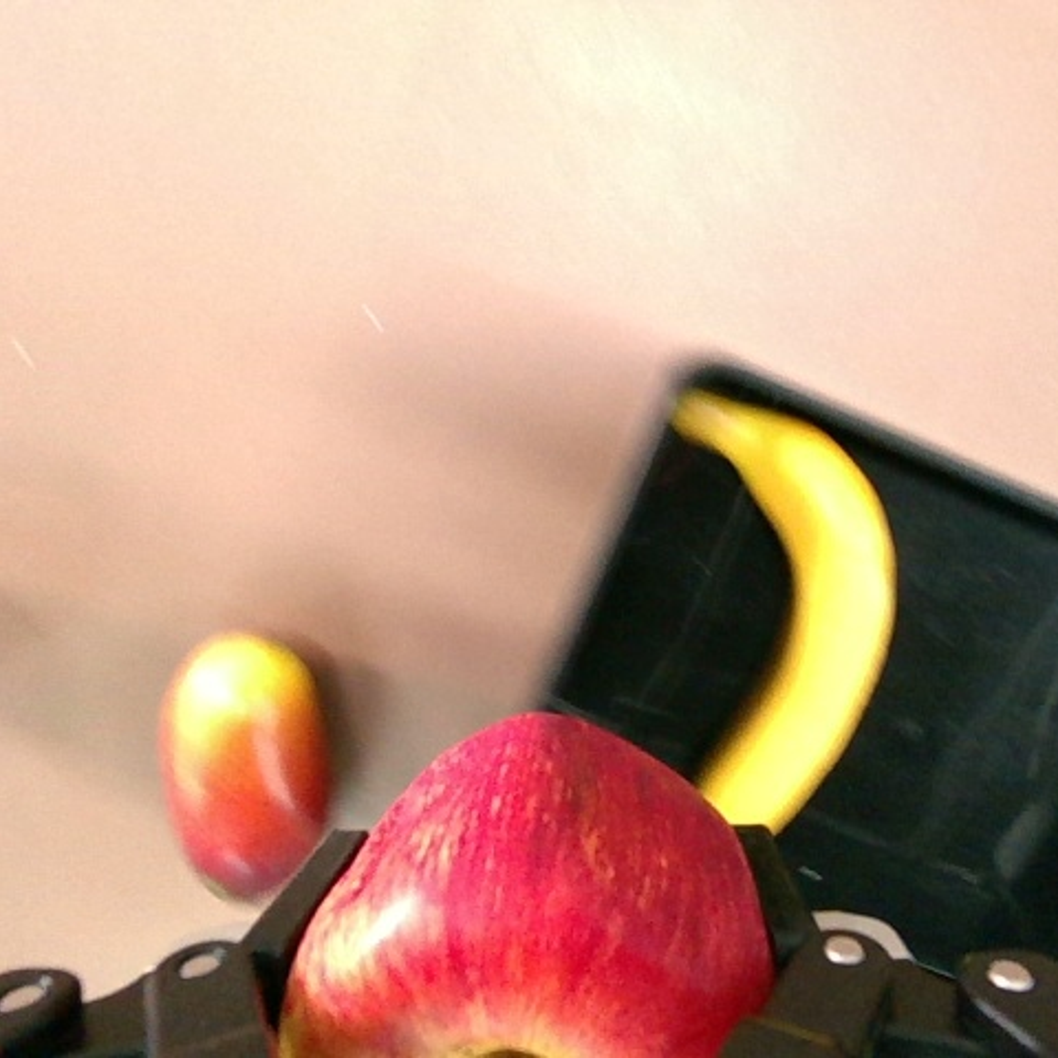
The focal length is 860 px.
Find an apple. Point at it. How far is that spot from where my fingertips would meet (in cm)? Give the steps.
Where the fingertips would meet: pixel (550, 861), depth ≈ 16.4 cm
Apple: pixel (549, 902), depth ≈ 10.2 cm
Ahead = object depth − fingertip depth = 10.2 − 16.4 = -6.2 cm
Right of the fingertips ≈ 0.4 cm
Down from the fingertips ≈ -1.9 cm
Distance = √(ahead² + right² + down²) = √((-6.2)² + 0.4² + (-1.9)²) = 6.5 cm
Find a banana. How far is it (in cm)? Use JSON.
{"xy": [805, 483], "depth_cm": 30.7}
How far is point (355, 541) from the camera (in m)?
0.358
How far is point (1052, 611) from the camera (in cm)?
34.8
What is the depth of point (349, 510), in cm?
35.3
